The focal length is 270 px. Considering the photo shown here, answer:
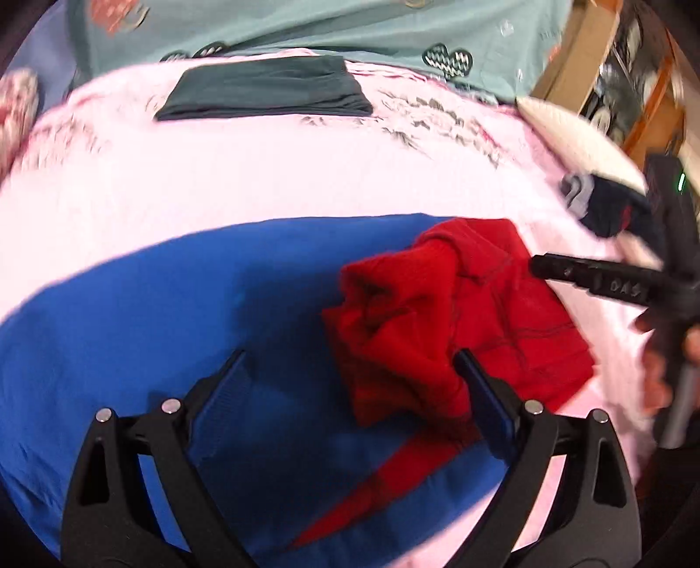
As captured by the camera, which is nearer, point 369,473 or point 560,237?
point 369,473

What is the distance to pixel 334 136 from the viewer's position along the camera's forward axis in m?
0.254

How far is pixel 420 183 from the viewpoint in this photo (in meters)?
0.239

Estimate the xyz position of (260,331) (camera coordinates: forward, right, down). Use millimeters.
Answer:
(121, -42, 26)

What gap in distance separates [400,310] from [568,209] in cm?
52.3

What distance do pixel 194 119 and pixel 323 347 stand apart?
0.940 ft

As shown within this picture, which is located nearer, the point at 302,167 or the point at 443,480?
the point at 443,480

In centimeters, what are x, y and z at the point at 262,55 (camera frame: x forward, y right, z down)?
(32.9, -15.2, -38.7)

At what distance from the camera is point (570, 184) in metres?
0.398

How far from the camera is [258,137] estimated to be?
9.02 inches

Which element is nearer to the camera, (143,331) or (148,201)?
(143,331)

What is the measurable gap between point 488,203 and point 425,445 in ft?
0.804

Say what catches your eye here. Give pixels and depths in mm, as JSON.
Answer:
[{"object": "red pants", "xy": [442, 315], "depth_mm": 101}, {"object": "blue garment", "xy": [153, 315], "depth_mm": 114}]

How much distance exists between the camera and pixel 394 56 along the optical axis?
43.4 centimetres

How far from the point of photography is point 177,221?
15.9 cm

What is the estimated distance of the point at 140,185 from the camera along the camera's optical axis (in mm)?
169

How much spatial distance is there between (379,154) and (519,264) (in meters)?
0.170

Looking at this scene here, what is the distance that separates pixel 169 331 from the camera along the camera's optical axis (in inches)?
4.39
